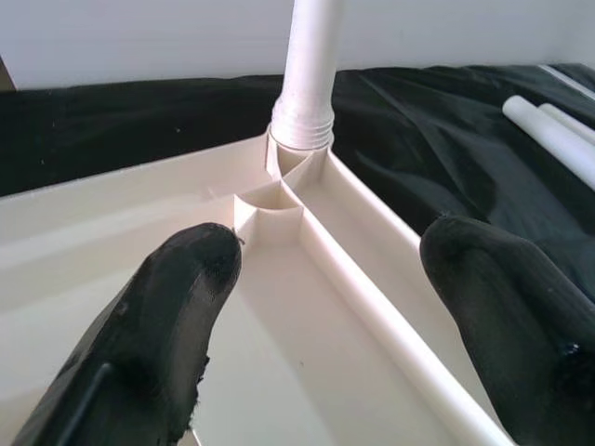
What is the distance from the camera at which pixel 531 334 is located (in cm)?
6.2

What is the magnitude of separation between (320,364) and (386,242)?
0.09 m

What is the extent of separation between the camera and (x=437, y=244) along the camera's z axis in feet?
0.30

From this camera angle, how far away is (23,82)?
1.104ft

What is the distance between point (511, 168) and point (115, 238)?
0.37 m

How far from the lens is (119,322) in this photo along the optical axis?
6.0 cm

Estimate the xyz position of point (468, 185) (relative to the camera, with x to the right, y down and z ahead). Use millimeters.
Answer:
(156, -35, 348)

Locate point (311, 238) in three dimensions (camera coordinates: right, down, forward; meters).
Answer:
(0.007, 0.010, 0.238)

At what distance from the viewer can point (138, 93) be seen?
371 mm

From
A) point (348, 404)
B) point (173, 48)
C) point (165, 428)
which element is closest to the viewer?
point (165, 428)

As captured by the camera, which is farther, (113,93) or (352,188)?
(113,93)

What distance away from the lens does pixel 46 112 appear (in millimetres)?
338

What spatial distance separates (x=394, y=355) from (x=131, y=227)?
6.81 inches

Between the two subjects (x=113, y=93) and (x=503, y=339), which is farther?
(x=113, y=93)

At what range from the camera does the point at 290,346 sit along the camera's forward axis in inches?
7.86

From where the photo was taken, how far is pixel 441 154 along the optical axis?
1.247 ft

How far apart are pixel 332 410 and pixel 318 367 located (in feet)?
0.07

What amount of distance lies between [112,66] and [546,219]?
42.2 cm

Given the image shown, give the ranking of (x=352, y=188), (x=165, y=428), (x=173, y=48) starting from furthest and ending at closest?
(x=173, y=48) → (x=352, y=188) → (x=165, y=428)

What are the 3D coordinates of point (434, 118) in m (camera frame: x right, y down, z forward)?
(0.155, -0.120, 0.431)

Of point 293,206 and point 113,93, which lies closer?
point 293,206

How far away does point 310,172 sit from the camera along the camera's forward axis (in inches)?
10.97

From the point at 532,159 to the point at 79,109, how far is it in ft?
1.50
